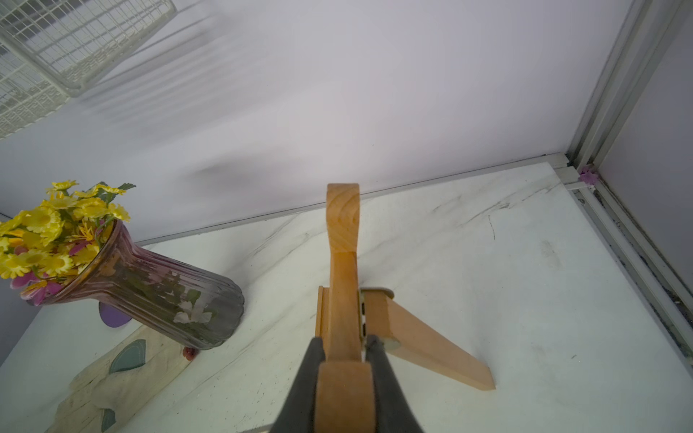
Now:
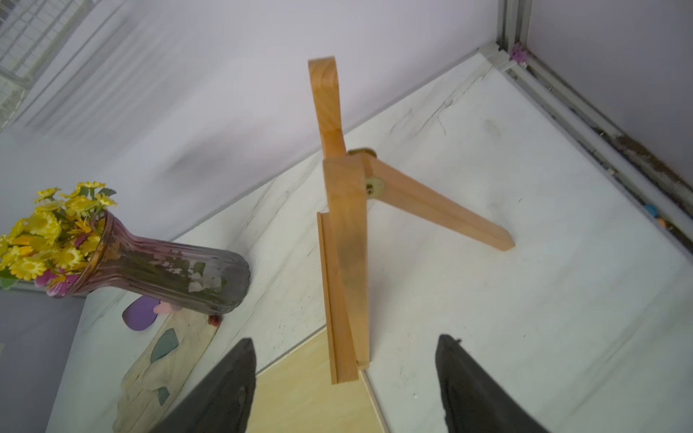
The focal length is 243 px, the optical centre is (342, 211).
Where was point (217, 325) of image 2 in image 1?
[190, 359]
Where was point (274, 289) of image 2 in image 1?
[264, 341]
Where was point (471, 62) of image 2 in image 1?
[537, 170]
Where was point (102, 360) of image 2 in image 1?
[63, 342]
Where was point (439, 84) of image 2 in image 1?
[497, 180]
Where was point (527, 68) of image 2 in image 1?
[595, 193]
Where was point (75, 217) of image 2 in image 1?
[81, 220]
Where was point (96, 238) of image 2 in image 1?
[95, 248]
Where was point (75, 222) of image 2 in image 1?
[79, 226]
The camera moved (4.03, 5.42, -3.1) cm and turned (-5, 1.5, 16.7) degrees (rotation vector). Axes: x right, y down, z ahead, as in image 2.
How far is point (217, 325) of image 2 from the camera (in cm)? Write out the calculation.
Same point in image 1: (190, 359)
Lens distortion: small, but non-square pixels can throw off triangulation
Depth by eye ≈ 41.2 cm
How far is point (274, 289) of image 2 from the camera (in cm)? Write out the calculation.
Same point in image 1: (264, 341)
Lens distortion: small, but non-square pixels can throw off triangulation
Depth by eye ≈ 39.9 cm
